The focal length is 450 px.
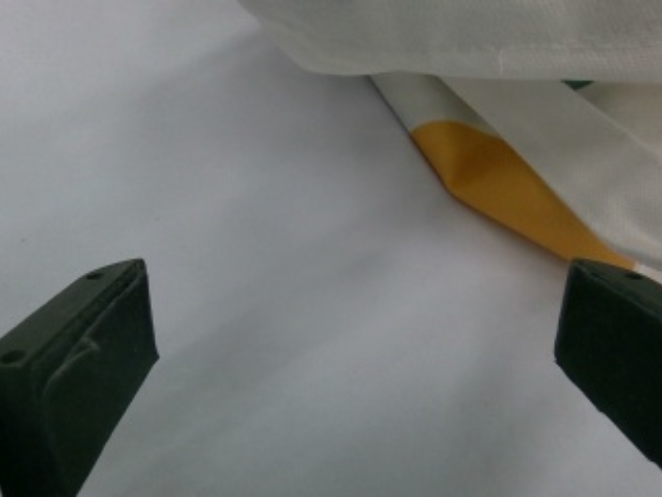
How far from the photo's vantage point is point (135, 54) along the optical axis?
170 millimetres

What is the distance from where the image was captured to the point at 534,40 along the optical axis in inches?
3.80

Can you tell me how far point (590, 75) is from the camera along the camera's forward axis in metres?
0.10

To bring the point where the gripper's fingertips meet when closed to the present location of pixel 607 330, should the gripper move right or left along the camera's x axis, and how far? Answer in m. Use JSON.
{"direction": "right", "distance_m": 0.046}

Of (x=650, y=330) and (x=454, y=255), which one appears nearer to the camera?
(x=650, y=330)

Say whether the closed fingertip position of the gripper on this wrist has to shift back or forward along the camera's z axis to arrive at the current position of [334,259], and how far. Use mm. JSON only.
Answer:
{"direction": "forward", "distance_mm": 45}

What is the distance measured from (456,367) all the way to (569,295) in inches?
2.68

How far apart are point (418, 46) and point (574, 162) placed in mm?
60

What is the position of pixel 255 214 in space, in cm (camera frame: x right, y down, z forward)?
(-2.7, -1.2, 15.7)

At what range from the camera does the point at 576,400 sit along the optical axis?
15.9 cm

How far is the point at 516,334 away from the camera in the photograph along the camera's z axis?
6.43 inches

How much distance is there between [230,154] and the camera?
0.16 m

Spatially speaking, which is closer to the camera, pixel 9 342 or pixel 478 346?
pixel 9 342

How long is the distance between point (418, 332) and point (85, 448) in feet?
0.37

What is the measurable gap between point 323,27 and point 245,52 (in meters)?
0.08

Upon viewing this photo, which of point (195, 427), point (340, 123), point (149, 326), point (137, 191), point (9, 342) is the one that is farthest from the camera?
point (340, 123)

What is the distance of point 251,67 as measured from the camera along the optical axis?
0.593 ft

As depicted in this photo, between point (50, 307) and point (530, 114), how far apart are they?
0.14 m

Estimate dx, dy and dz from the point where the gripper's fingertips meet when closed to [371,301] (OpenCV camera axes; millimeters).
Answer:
(9, 12, 43)

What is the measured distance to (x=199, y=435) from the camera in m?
0.13

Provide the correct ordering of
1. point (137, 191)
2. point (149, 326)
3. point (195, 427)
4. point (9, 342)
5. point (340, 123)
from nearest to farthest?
point (9, 342) → point (149, 326) → point (195, 427) → point (137, 191) → point (340, 123)

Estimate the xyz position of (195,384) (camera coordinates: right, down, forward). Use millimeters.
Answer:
(-41, 41, 132)

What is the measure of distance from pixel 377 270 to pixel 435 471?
66 mm

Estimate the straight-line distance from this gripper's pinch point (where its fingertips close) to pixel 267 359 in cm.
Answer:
4.6

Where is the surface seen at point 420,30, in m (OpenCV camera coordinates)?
(0.020, -0.049, 0.101)

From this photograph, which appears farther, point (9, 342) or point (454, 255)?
point (454, 255)

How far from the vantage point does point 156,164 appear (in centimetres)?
15.5
